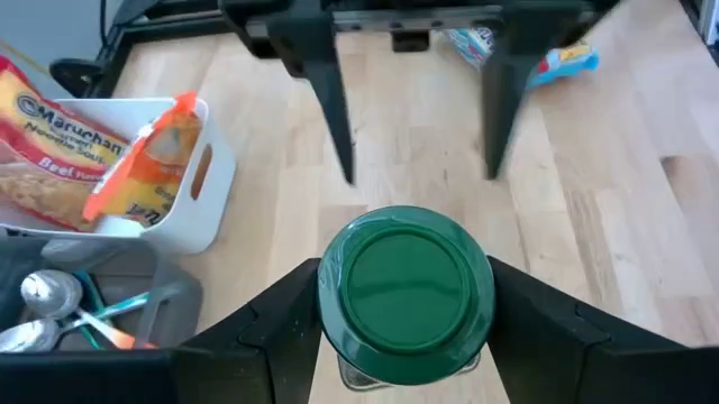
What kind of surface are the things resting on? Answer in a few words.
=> A light wooden tabletop
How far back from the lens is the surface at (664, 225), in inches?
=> 12.4 inches
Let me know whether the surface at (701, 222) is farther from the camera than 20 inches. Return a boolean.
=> false
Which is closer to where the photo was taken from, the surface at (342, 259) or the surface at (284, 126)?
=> the surface at (342, 259)
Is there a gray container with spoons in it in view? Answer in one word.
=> Yes
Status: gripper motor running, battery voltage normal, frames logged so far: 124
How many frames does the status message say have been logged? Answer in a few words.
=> 124 frames
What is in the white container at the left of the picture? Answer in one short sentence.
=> It holds packets of food, including a Maruchan noodle soup packet.
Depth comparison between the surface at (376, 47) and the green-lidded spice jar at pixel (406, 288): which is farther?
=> the surface at (376, 47)
